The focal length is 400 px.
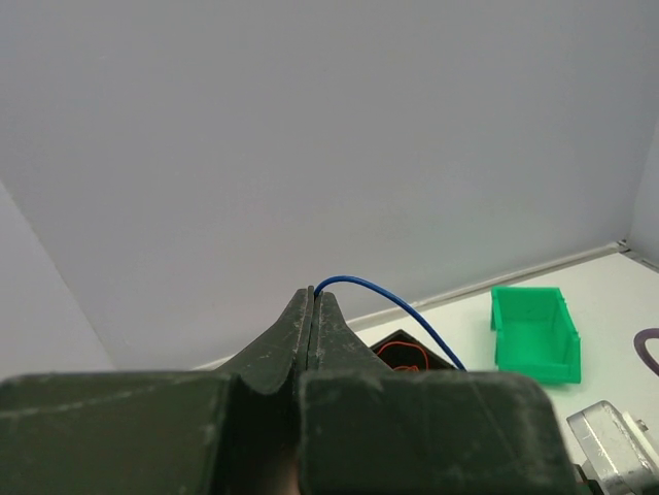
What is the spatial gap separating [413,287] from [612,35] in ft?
1.913

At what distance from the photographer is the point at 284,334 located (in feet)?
0.325

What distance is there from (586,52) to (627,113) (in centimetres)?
18.2

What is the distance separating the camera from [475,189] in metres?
0.793

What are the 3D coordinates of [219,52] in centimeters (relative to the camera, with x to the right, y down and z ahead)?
(-15.9, -28.4, 56.5)

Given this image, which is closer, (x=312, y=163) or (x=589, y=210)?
(x=312, y=163)

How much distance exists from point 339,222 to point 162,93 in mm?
357

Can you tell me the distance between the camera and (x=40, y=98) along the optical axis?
0.538 meters

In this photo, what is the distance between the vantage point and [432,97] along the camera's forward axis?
0.679 m

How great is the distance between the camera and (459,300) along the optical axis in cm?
86.1

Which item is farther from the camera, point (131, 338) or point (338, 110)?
point (131, 338)

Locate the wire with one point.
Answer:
(391, 297)

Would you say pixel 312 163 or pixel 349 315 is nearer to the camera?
pixel 312 163

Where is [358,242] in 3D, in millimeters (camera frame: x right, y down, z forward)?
(51, -20, 785)

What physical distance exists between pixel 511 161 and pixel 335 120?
1.207 ft

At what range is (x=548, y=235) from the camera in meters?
0.904

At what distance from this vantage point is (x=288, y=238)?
741 mm

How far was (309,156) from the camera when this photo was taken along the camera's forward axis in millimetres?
676
